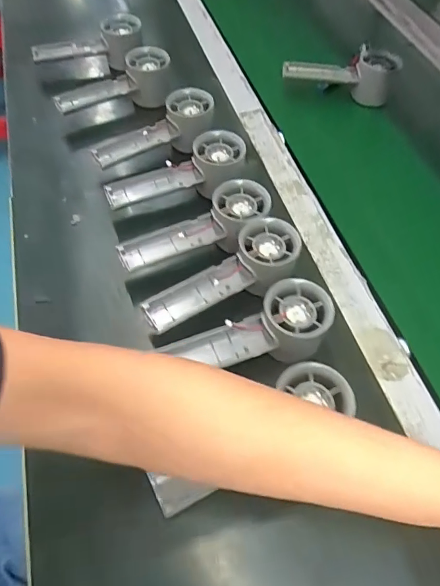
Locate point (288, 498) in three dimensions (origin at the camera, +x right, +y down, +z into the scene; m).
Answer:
(0.040, 0.119, 0.255)

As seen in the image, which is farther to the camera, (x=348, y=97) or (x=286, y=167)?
(x=348, y=97)

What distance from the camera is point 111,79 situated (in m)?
0.587

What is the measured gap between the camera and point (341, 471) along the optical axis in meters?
0.243

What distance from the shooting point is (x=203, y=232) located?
44.2 cm

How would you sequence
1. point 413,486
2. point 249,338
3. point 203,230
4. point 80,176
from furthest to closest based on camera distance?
point 80,176
point 203,230
point 249,338
point 413,486

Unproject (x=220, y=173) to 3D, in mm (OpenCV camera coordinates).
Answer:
(1, -129, 473)

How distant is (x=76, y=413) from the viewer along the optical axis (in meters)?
0.237

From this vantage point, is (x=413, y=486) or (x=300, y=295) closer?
(x=413, y=486)

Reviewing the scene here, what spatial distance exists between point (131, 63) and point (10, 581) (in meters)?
0.593

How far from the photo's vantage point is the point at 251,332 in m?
0.379

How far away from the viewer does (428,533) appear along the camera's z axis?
35.0 centimetres

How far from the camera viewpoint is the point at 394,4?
790mm

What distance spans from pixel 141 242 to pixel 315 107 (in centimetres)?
37.9

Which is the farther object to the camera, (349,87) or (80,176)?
(349,87)

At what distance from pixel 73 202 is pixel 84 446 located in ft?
1.059

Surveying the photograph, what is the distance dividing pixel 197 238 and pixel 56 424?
242mm

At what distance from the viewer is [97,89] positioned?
574mm

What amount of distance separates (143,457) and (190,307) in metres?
0.180

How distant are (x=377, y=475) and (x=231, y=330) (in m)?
0.173

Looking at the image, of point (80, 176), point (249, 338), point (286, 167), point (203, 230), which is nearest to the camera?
point (249, 338)

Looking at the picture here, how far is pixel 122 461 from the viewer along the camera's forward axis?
0.249 metres

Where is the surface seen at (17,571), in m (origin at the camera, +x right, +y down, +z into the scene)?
(-0.194, 0.267, 0.420)
